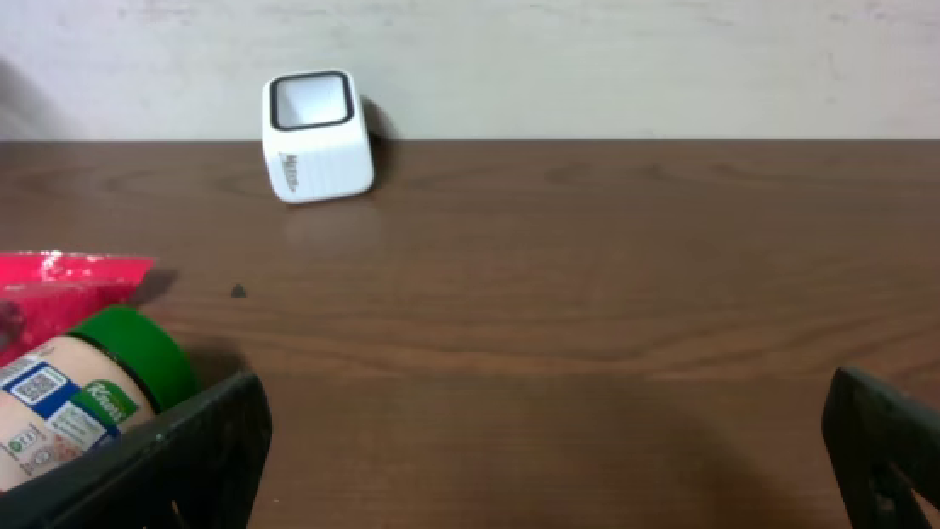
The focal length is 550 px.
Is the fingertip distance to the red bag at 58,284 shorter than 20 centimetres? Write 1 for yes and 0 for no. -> 0
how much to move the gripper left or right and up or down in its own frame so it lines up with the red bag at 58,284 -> 30.0 centimetres left; 10.7 centimetres down
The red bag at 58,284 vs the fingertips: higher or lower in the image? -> higher
